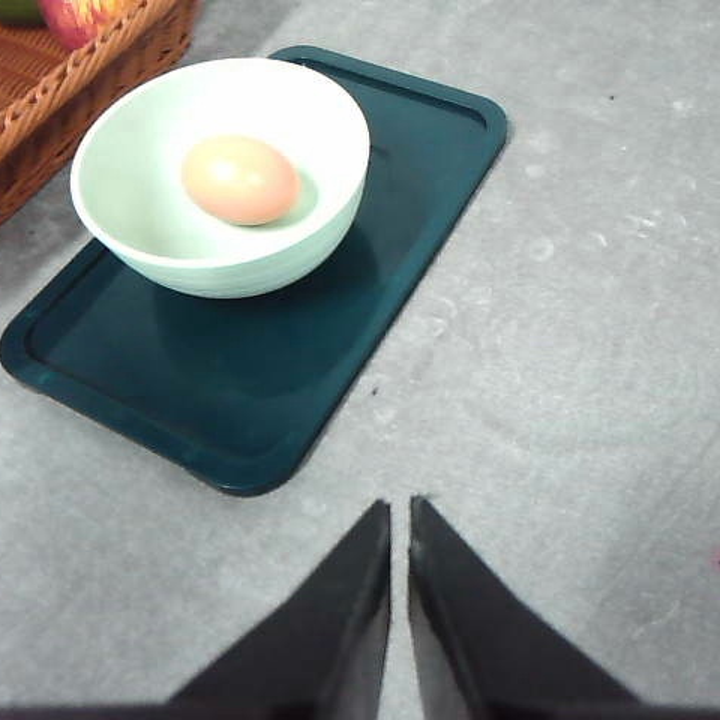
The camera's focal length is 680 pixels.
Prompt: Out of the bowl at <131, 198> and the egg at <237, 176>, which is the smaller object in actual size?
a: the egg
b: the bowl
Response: a

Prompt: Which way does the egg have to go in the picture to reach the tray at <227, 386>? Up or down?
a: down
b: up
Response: a

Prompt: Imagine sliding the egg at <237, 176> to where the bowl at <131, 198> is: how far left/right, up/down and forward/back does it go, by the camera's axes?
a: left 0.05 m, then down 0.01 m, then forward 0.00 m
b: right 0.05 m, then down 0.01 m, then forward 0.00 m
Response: a

